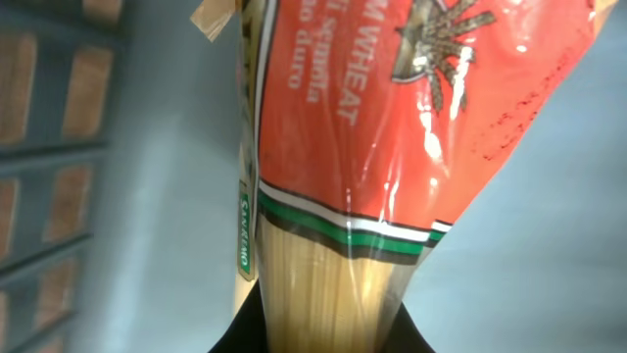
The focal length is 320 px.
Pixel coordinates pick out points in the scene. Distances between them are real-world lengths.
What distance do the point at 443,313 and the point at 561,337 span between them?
49 mm

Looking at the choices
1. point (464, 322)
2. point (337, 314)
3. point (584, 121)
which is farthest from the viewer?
point (464, 322)

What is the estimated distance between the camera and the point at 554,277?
4.89 inches

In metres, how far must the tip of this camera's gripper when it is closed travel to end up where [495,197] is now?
0.08

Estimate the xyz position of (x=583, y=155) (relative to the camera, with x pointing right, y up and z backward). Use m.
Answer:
(0.097, 0.008, -0.114)

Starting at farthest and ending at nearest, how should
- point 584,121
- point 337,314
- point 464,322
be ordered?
point 464,322
point 584,121
point 337,314

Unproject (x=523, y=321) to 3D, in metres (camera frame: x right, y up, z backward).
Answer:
(0.086, -0.059, -0.130)

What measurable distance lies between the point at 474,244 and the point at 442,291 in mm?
24

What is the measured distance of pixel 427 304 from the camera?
13.2 cm

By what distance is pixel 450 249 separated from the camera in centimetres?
12.6

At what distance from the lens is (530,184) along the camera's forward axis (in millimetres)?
118

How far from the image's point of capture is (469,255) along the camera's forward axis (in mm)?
125

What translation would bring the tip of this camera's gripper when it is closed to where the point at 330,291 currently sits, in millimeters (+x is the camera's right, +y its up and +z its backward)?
(4, 12, 36)

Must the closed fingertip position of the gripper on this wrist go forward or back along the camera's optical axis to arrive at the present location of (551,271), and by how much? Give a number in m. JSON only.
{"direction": "forward", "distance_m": 0.028}

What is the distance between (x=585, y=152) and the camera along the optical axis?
0.11m

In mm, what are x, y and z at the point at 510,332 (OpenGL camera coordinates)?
(82, -65, -131)

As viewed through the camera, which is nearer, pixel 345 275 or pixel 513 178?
pixel 345 275

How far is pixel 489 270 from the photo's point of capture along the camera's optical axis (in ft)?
0.41

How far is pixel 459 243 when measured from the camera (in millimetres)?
125

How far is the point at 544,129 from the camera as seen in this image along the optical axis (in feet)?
0.37

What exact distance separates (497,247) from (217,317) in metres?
0.12

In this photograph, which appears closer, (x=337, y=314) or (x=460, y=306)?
(x=337, y=314)

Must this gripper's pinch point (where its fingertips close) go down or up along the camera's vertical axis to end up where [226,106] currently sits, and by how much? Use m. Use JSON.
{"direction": "up", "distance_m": 0.061}

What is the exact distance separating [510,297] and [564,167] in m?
0.06

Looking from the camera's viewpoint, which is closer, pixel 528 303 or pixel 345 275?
pixel 345 275

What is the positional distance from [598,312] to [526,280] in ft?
0.11

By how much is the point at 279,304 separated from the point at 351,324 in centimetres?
1.4
